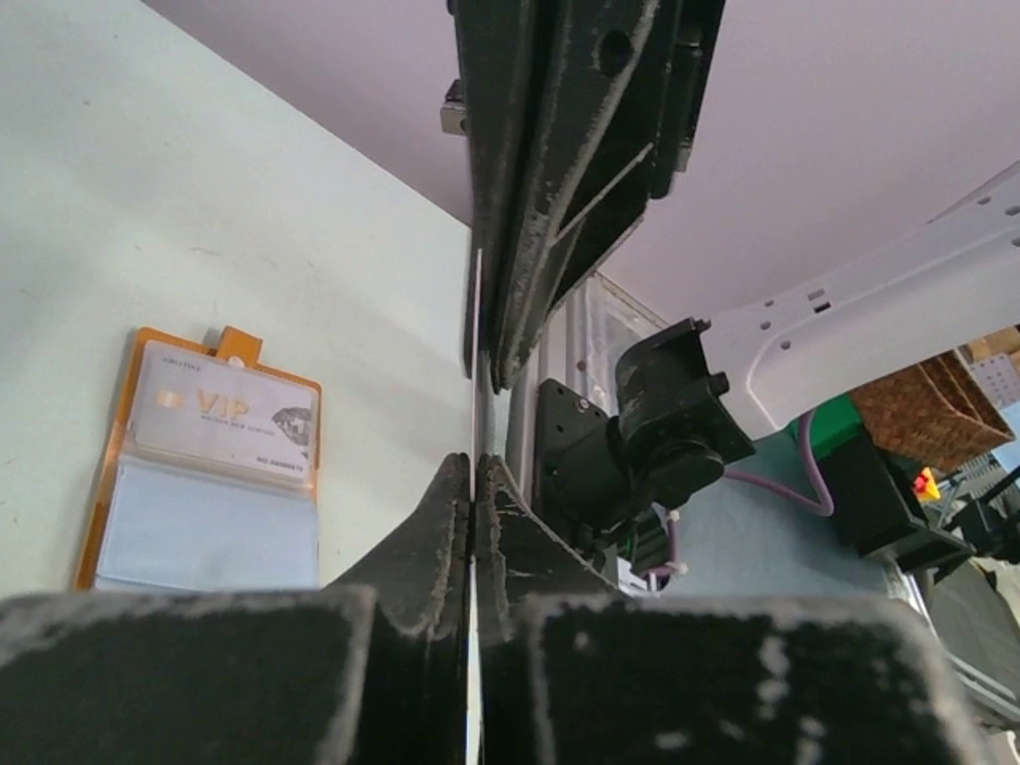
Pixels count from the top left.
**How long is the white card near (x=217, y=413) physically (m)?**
0.092

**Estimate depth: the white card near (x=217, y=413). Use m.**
0.344

